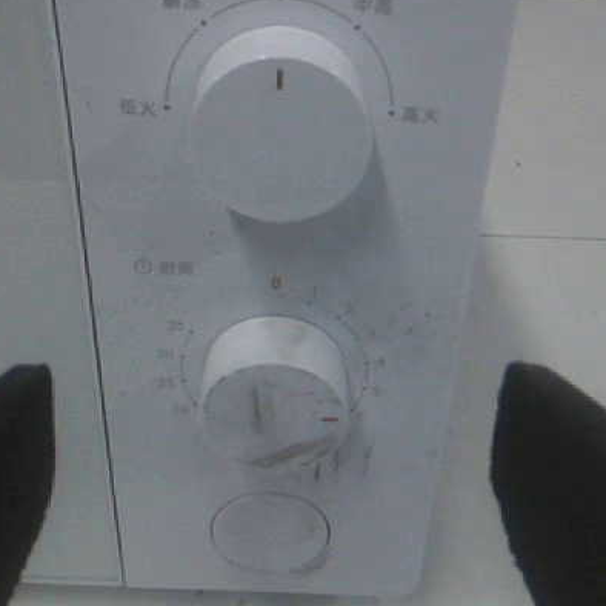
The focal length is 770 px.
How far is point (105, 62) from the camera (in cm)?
16.2
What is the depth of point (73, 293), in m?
0.192
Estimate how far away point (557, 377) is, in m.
0.111
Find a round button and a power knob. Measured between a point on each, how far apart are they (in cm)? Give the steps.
Round button: at (269, 531), depth ≈ 23.3 cm
Power knob: at (280, 123), depth ≈ 14.9 cm
Offset in the image plane ≈ 11.3 cm
Depth offset = 23.3 - 14.9 = 8.4 cm
Distance = sqrt(offset in the image plane^2 + depth offset^2) = sqrt(11.3^2 + 8.4^2) = 14.1 cm
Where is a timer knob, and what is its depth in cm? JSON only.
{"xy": [273, 391], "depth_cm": 18.3}
